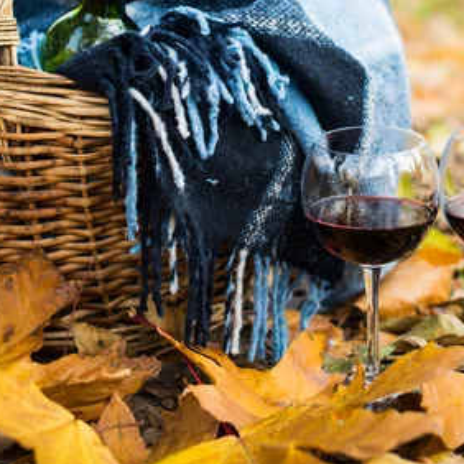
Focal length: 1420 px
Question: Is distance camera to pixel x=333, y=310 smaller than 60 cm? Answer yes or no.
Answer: No.

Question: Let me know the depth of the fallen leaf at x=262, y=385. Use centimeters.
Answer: Approximately 97.5 cm.

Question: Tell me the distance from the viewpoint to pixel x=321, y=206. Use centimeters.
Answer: Approximately 99.6 cm.

